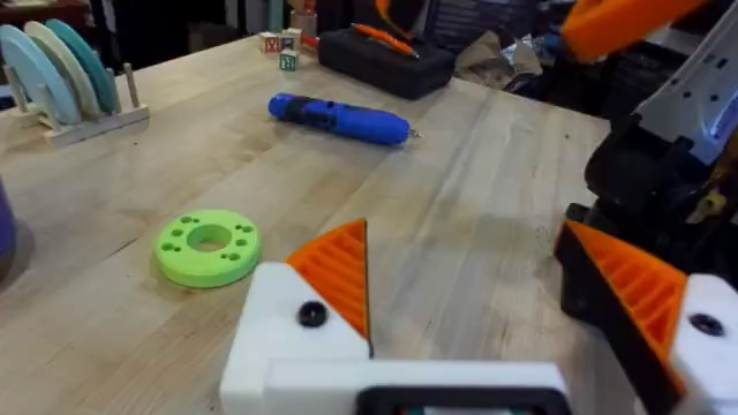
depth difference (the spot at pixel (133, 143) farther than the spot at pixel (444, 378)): 40.5cm
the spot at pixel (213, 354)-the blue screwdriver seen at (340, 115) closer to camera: The spot at pixel (213, 354)
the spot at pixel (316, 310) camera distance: 14.6cm
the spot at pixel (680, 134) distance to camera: 33.9cm
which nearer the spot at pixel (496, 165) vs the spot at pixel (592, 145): The spot at pixel (496, 165)
